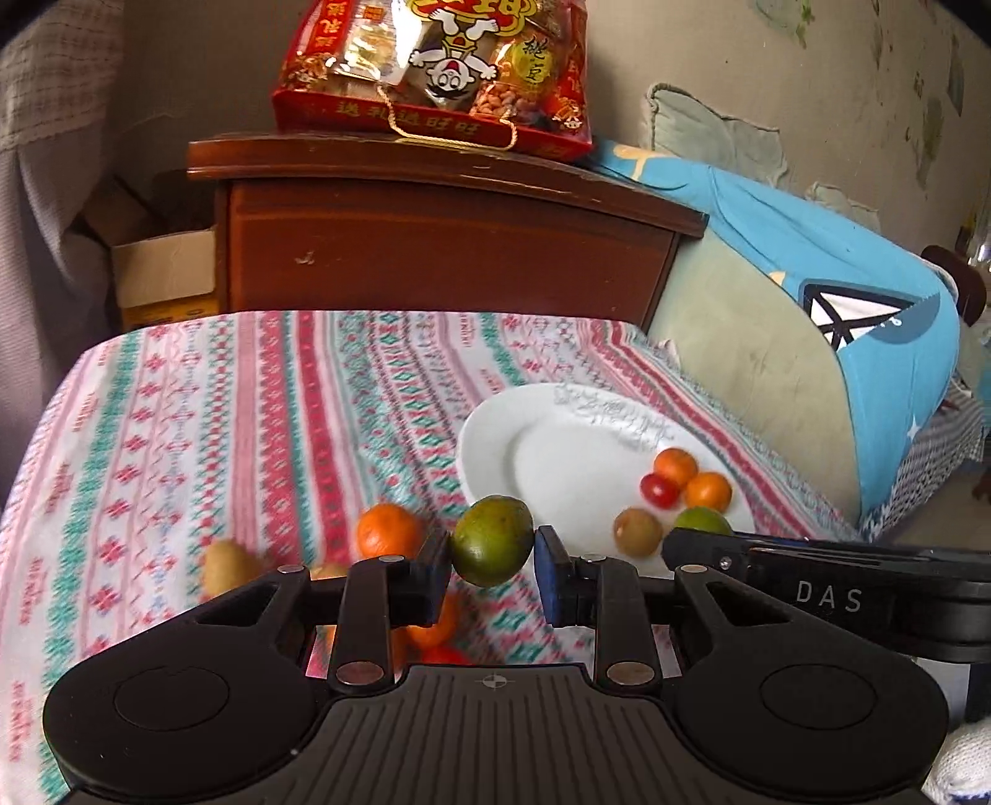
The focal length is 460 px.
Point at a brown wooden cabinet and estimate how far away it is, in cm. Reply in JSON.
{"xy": [446, 247], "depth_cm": 36.5}
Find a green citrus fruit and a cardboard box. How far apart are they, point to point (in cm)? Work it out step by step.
Green citrus fruit: at (492, 540), depth ≈ 14.4 cm
Cardboard box: at (165, 272), depth ≈ 36.9 cm
Difference across the image ≈ 39.6 cm
Depth difference = 36.9 - 14.4 = 22.5 cm
Straight-line distance = sqrt(difference across the image^2 + depth difference^2) = sqrt(39.6^2 + 22.5^2) = 45.5 cm
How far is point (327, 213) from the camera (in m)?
0.308
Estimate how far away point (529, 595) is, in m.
0.215
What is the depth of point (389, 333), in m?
0.371
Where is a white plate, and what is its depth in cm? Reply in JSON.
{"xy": [495, 446], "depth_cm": 28.8}
